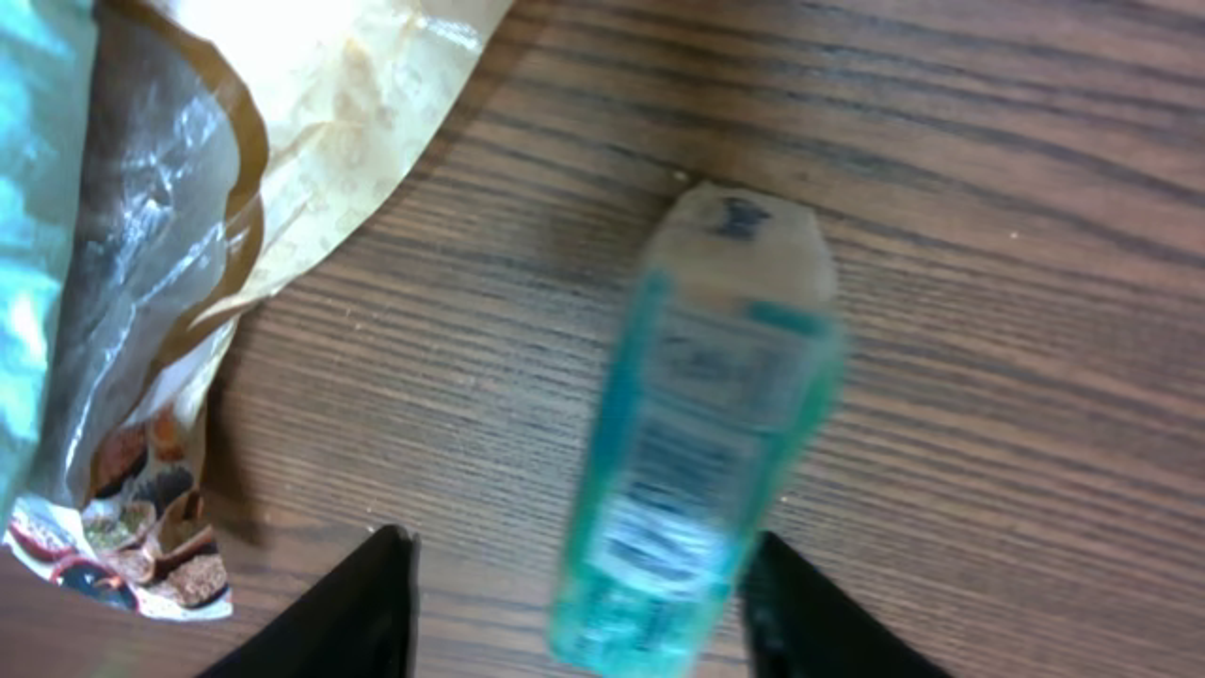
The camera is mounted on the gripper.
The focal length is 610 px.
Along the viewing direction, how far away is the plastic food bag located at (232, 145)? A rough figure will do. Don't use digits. Ten centimetres
